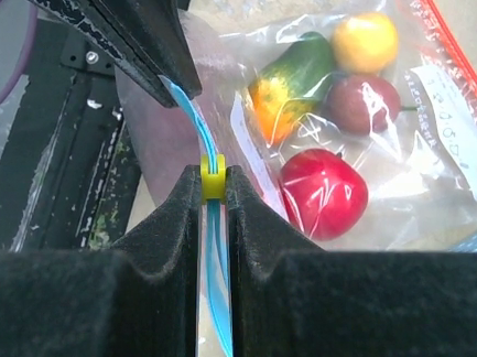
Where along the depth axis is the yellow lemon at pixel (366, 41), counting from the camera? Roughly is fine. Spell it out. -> four hundred two millimetres
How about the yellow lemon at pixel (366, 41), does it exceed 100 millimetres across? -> no
